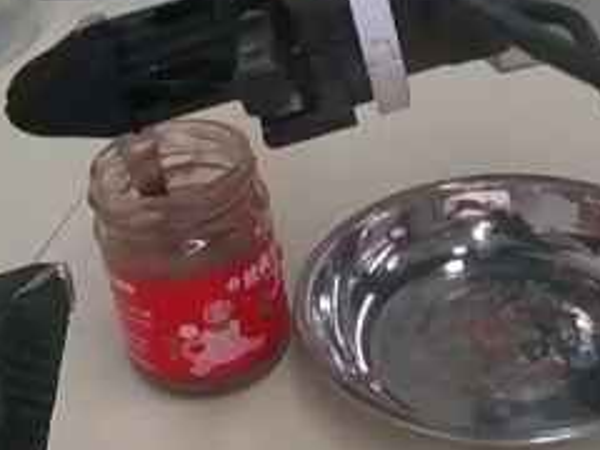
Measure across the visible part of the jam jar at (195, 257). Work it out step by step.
Physical span ≈ 5.4 cm
Edges: (109, 276), (275, 241)
Apparent span = sqrt((275 - 109)^2 + (276 - 241)^2) = 170 px
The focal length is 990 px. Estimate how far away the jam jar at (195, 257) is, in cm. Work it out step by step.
Depth = focal length * physical span / apparent span = 990 * 5.4 / 170 = 31.4 cm
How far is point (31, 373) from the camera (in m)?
0.089
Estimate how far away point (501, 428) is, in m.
0.282
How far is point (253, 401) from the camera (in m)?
0.328
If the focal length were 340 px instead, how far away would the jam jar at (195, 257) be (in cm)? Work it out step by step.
Depth = focal length * physical span / apparent span = 340 * 5.4 / 170 = 10.8 cm
